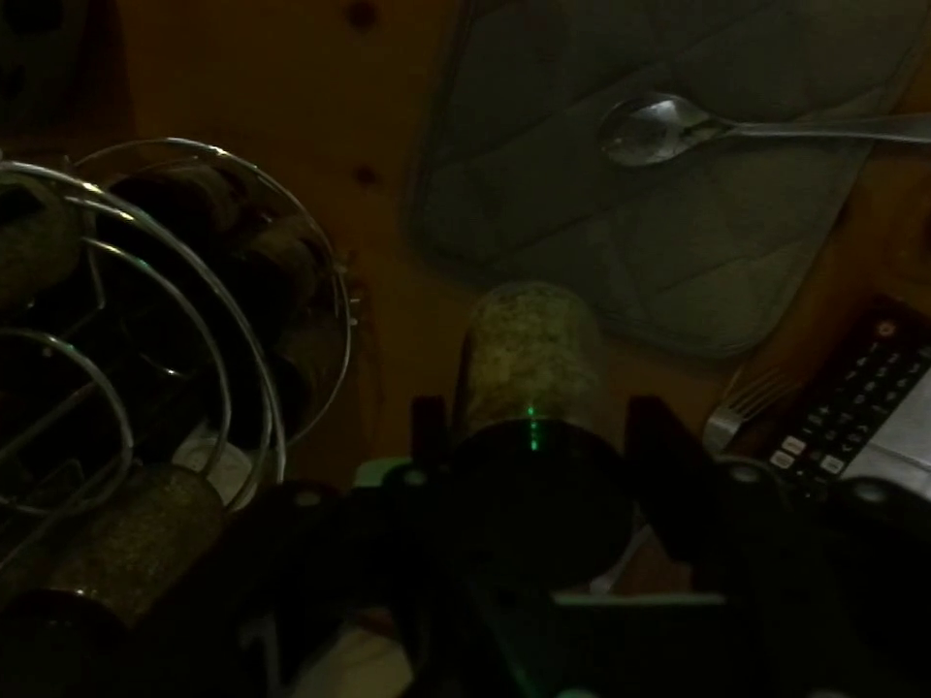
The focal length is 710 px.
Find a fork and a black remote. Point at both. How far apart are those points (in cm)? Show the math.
Fork: at (750, 400), depth: about 41.1 cm
Black remote: at (879, 362), depth: about 36.4 cm
Difference in the image plane: about 4.9 cm
Depth difference = 41.1 - 36.4 = 4.7 cm
Straight-line distance = sqrt(difference in the image plane^2 + depth difference^2) = sqrt(4.9^2 + 4.7^2) = 6.8 cm
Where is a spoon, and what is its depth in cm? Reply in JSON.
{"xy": [655, 124], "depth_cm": 35.1}
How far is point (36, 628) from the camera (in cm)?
20.9
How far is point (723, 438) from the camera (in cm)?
42.1
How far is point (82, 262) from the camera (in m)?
0.26
